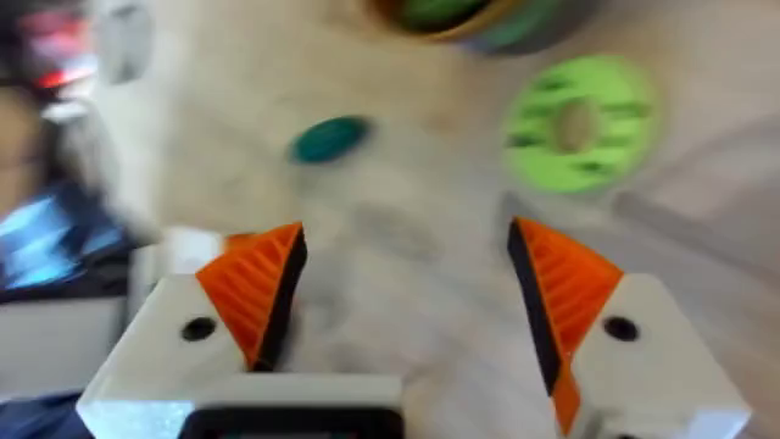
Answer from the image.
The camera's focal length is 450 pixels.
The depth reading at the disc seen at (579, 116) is 30.1 centimeters.
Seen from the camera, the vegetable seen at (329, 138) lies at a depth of 41.5 centimeters.
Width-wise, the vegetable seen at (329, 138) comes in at 3.8 centimeters.
